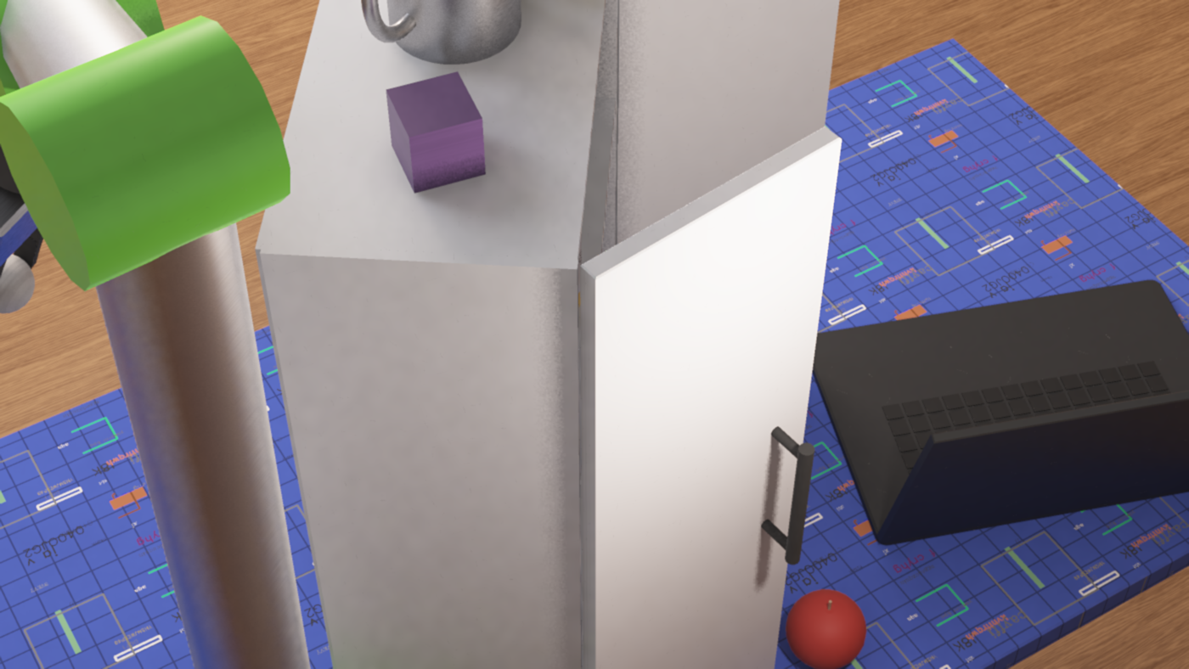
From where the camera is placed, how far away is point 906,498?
5.171 ft

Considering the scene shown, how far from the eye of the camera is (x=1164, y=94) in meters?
3.18

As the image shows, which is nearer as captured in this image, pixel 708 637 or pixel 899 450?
pixel 708 637

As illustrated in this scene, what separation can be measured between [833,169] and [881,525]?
0.60 metres

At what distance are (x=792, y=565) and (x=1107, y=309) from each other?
42.8cm

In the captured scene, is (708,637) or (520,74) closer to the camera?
(520,74)

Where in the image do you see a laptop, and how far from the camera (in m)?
[1007, 380], 1.787 m

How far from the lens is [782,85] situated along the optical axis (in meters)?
1.52

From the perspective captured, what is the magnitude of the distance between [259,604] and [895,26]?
7.916 ft

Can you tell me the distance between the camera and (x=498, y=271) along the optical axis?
106.8cm

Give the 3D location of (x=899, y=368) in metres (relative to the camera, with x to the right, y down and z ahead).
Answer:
(0.282, 0.032, 1.796)

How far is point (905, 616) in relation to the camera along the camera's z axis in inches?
64.12

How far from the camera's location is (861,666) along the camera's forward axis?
1597 mm

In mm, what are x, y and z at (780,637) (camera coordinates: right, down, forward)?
(154, 252, 1615)

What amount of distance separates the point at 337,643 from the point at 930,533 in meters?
0.56

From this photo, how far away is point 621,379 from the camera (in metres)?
1.14

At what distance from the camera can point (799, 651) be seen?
1568 mm
